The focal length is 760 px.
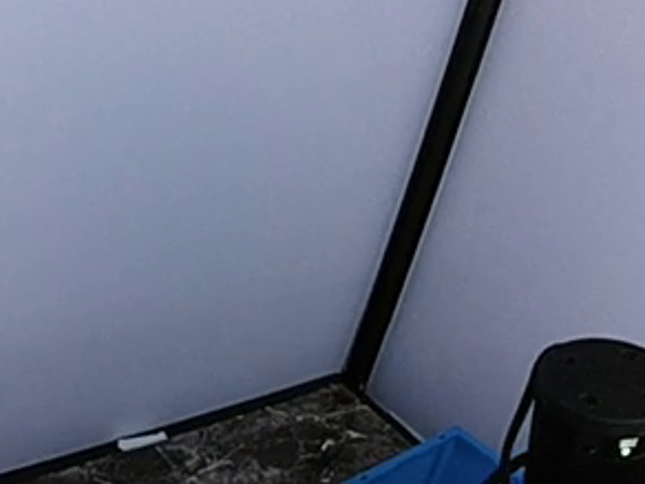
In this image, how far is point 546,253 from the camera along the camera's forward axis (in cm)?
90.9

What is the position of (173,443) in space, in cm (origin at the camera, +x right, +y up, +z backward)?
(-17.7, -23.6, -86.3)

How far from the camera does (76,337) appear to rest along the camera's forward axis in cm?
75.3

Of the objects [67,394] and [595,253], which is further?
[595,253]

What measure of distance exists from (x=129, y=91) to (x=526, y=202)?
1.660 ft

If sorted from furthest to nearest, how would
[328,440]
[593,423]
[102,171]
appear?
[328,440]
[102,171]
[593,423]

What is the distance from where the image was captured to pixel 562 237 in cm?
88.9

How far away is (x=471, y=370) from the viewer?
1.008 metres

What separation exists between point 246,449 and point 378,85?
18.27 inches

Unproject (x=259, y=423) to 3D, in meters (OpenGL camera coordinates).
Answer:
(-0.080, -0.230, -0.943)

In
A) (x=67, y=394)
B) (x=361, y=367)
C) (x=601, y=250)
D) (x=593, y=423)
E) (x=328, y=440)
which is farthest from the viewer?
(x=361, y=367)

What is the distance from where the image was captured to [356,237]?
0.999 m

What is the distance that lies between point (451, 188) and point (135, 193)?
0.454m

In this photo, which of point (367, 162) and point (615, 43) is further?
point (367, 162)

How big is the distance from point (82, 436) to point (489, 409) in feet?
1.738

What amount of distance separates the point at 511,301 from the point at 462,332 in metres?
0.093

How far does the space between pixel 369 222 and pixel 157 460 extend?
0.412 meters

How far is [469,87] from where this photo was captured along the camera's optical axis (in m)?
0.961

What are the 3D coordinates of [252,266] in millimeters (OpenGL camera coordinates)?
(-82, -28, -889)

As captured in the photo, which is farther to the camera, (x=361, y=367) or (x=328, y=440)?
(x=361, y=367)

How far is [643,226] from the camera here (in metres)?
0.810

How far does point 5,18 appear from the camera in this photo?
552mm

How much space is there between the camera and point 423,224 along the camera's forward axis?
103.8cm
